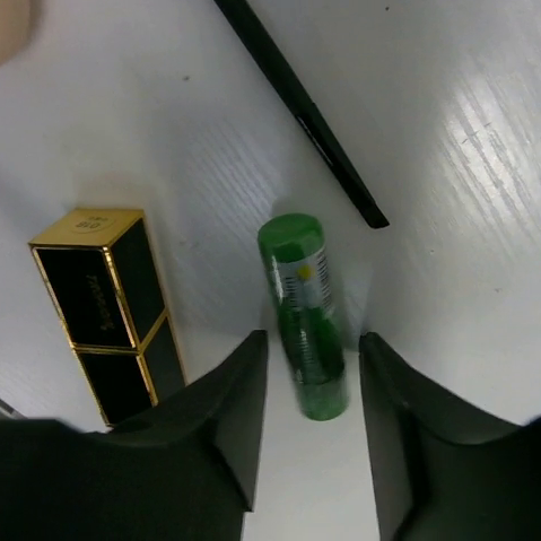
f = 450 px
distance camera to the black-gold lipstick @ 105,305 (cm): 12.6
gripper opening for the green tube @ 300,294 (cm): 1.7
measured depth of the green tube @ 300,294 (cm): 12.2
